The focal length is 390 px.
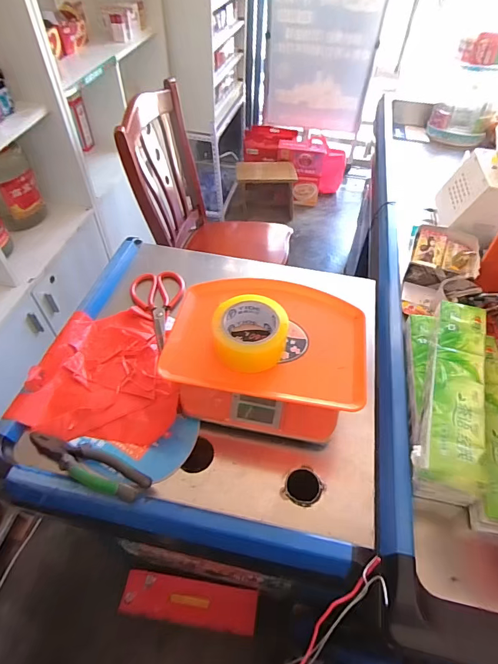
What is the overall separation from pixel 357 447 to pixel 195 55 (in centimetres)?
190.3

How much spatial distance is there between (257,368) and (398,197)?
93.7cm

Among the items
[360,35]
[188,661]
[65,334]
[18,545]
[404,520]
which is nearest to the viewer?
[404,520]

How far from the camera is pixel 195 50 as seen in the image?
177.4cm

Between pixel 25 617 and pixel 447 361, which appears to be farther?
pixel 25 617

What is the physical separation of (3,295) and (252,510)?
95.5 centimetres

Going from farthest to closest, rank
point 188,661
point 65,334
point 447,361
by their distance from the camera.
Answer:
point 188,661 > point 65,334 > point 447,361

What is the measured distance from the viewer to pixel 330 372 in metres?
0.58

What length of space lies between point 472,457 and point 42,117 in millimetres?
1294

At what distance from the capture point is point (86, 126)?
161.5 centimetres

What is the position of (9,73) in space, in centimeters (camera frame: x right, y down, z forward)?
(-65.9, -71.0, 107.9)

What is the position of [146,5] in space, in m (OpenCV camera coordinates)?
(-0.425, -1.361, 1.632)

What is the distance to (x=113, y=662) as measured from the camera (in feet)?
3.63

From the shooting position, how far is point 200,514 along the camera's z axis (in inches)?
21.84

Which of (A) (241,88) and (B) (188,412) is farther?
(A) (241,88)

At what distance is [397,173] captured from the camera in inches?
53.85

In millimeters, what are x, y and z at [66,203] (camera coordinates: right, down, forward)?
(-620, -436, 1334)

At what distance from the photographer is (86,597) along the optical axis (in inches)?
46.39

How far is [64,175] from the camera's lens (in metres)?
1.27

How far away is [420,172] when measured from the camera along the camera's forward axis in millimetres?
1376

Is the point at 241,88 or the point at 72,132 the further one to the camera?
the point at 241,88

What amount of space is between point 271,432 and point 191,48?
187.1cm

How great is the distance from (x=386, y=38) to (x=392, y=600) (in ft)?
8.54
